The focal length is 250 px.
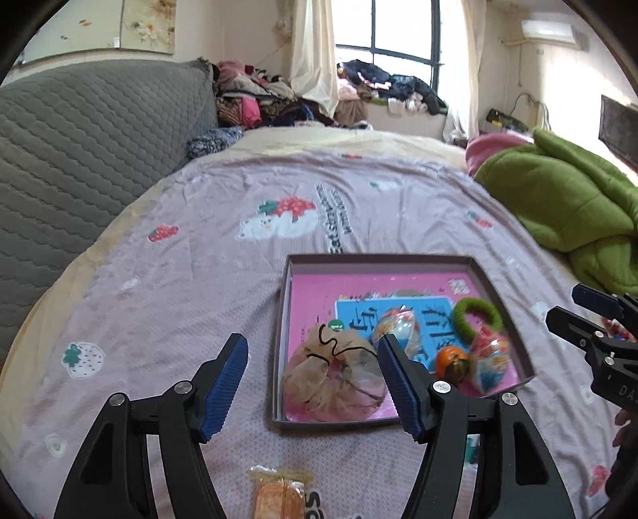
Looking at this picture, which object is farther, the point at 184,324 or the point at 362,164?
the point at 362,164

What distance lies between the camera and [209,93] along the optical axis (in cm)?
111.3

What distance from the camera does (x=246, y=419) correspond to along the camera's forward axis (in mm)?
197

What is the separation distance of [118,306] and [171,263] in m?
0.116

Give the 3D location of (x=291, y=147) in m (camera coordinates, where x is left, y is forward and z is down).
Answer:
(0.101, 0.944, -0.535)

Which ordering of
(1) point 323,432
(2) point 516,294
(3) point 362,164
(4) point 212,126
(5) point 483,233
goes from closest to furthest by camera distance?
(1) point 323,432 → (2) point 516,294 → (5) point 483,233 → (3) point 362,164 → (4) point 212,126

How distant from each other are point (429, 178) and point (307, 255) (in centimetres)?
52.9

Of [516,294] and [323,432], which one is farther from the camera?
[516,294]

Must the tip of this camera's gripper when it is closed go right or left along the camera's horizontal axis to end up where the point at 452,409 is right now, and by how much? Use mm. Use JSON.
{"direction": "right", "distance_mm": 44}

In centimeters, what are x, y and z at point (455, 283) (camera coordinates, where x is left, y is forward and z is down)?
(-21.7, 33.5, 1.5)

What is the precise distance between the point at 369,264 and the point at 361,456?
0.824 ft

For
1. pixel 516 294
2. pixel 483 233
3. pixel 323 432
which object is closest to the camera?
pixel 323 432

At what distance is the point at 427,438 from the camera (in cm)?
5.9

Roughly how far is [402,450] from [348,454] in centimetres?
5.0

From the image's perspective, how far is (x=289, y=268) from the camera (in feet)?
1.100

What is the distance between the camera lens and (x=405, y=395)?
7.7 centimetres

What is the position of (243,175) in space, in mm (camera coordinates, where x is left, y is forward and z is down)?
(196, 622, -270)

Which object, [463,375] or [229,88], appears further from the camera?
[229,88]

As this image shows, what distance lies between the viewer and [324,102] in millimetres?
1790

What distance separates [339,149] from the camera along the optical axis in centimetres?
91.1

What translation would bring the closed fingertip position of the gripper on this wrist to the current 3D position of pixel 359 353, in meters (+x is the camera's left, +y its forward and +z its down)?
(-0.039, 0.073, 0.034)

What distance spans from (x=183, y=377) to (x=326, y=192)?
1.541 ft

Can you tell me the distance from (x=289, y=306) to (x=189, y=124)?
1155mm

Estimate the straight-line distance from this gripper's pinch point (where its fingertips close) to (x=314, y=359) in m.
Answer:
0.080

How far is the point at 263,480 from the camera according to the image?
0.469 ft

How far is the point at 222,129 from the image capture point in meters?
1.143

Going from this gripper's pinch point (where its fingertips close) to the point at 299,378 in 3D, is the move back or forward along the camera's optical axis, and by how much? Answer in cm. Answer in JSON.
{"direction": "forward", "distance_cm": 6.6}
